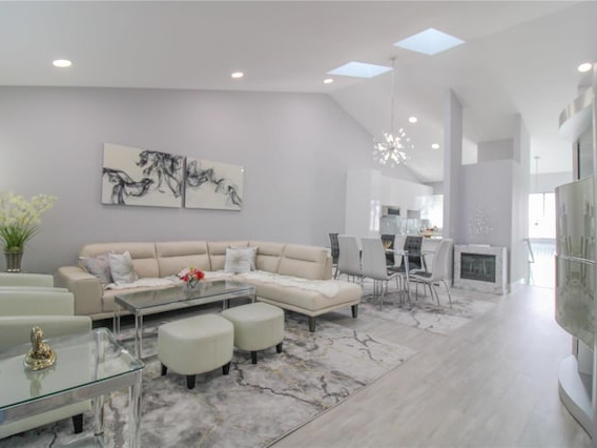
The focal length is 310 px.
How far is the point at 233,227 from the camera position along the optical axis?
18.6ft

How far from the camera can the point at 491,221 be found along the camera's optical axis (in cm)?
628

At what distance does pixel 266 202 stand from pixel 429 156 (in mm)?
5656

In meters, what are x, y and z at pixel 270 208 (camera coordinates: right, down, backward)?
(-0.55, -0.30, -6.26)

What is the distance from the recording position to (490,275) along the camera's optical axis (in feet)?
19.4

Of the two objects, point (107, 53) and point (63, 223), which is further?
point (63, 223)

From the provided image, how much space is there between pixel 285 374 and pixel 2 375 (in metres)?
1.72

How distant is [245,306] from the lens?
298 cm

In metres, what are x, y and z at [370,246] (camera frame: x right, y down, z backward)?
(1.08, 0.34, -4.74)

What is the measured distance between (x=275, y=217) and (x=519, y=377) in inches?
183

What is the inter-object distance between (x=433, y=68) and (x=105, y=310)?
654 cm

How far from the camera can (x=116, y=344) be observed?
164 cm

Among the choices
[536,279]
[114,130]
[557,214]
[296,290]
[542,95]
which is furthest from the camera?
[536,279]

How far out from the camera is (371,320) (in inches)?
158

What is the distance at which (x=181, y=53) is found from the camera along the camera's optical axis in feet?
11.4

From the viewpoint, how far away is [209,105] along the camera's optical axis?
5308 millimetres

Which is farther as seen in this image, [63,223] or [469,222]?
[469,222]

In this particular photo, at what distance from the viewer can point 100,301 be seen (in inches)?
126

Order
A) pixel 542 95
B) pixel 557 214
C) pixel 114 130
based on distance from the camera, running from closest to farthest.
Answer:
1. pixel 557 214
2. pixel 114 130
3. pixel 542 95

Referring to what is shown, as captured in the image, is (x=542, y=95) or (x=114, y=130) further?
(x=542, y=95)

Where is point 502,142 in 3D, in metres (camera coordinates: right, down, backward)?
(4.90, -1.95, -7.56)

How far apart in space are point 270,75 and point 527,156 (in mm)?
5886

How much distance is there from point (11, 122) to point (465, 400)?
204 inches
